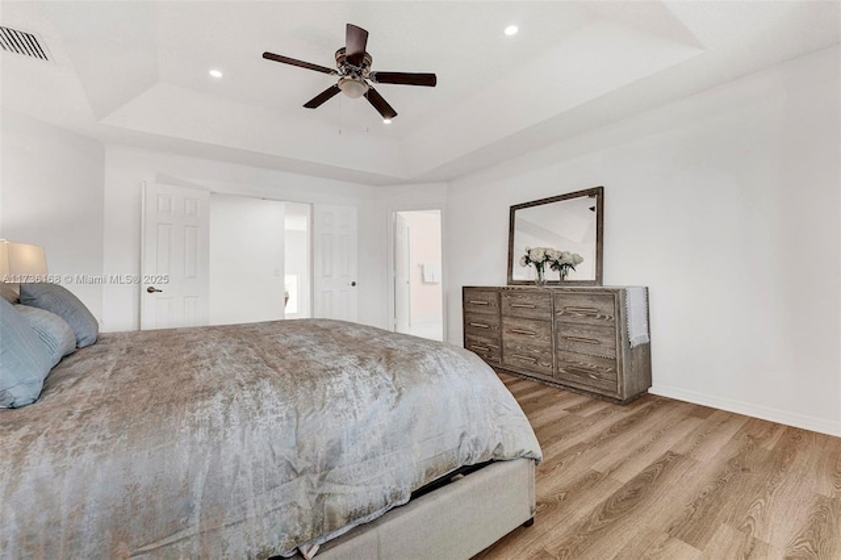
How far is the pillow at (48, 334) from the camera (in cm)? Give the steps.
Edge pixels: (17, 304), (55, 365)
Actual span ~ 27.2 cm
Span in pixels = sqrt((55 - 17)**2 + (365 - 304)**2) = 72 px
Focal length ~ 350 px
Distance from the camera = focal length * actual span / span in pixels = 350 * 27.2 / 72 = 132.2 cm
